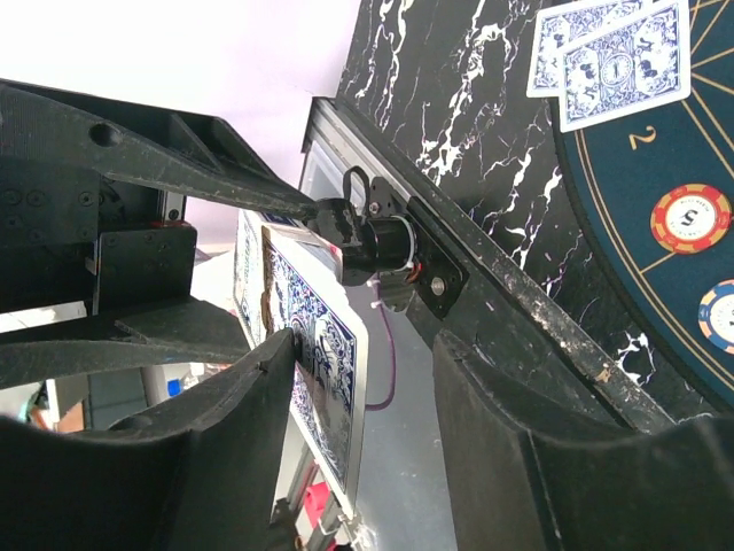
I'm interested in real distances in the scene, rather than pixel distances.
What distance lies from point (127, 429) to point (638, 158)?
1.100 feet

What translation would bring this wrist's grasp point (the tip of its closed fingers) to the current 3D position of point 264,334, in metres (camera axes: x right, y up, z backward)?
(-0.040, -0.002, -0.031)

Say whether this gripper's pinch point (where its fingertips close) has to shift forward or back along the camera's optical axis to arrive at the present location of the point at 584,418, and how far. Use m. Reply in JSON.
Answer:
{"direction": "back", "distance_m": 0.071}

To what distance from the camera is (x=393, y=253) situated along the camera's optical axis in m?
0.498

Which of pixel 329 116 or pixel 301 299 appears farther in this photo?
pixel 329 116

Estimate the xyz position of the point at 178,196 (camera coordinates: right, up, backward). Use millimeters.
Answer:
(-94, 41, -223)

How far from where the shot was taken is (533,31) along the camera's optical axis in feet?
1.188

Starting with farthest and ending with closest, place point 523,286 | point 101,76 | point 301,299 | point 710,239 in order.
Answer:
1. point 101,76
2. point 523,286
3. point 710,239
4. point 301,299

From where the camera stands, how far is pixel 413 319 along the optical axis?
0.548 meters

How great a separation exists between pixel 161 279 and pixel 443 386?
15.4 cm

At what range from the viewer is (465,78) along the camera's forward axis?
1.420 ft

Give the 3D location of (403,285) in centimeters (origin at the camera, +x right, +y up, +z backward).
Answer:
(4.4, -0.6, -55.6)

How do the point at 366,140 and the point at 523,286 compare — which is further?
the point at 366,140

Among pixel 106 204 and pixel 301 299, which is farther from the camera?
pixel 106 204

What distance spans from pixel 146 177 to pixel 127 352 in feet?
0.252

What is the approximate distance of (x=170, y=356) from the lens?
195 mm

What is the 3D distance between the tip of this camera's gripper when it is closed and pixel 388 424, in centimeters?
51.0

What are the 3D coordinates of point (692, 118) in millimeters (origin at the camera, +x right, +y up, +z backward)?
(198, 98, -271)

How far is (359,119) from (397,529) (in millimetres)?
574

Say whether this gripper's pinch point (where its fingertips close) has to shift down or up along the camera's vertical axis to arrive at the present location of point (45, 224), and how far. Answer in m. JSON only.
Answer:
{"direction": "up", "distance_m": 0.042}

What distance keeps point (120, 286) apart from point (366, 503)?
62.2cm

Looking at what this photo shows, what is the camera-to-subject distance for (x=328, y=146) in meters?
0.691

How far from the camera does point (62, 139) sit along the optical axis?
15.3 cm

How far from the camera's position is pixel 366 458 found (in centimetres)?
69.0

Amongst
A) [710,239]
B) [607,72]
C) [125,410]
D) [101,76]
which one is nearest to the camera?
[710,239]

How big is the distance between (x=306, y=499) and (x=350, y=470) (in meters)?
0.898

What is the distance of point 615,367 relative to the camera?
0.336 meters
